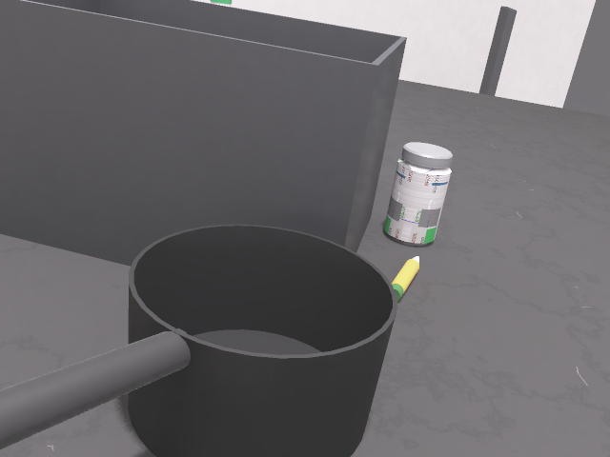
Question: Work out how far the jar at (418, 193) is from the marker at (405, 276). No need to be exact.
Answer: 5 in

Question: How far from the pot at (210, 382) is point (69, 218)? No need to be exact.
Answer: 12 in

Question: What's the z-distance of the marker at (405, 276) from the camera? No need to be exact.
Answer: 24 in

Question: Not the pixel distance, the real one: how far is point (422, 148) from point (210, 365)? No need to be exact.
Answer: 18 in

